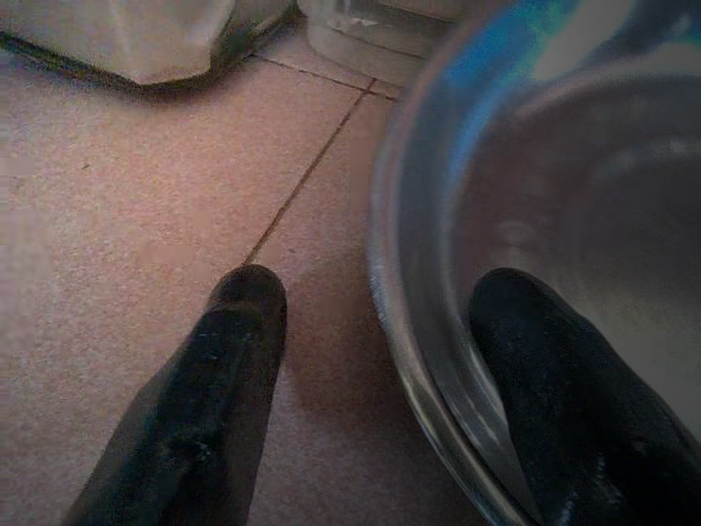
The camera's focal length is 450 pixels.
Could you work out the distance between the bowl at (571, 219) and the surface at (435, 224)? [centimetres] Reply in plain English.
Looks like 4.1 cm.
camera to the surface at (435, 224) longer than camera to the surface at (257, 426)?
yep
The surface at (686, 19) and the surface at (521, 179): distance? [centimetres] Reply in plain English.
Straight line: 7.0 cm.
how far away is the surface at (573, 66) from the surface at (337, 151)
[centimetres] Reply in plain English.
Best guess: 7.8 cm.
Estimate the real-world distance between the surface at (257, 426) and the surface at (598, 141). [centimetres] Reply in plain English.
It comes to 12.6 cm.
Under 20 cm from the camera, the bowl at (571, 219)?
yep
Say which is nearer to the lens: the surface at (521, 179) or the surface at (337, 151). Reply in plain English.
the surface at (521, 179)
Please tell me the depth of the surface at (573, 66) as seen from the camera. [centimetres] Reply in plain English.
Somewhere near 13.1 cm.
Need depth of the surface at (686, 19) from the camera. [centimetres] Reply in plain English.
13.0 cm from the camera.
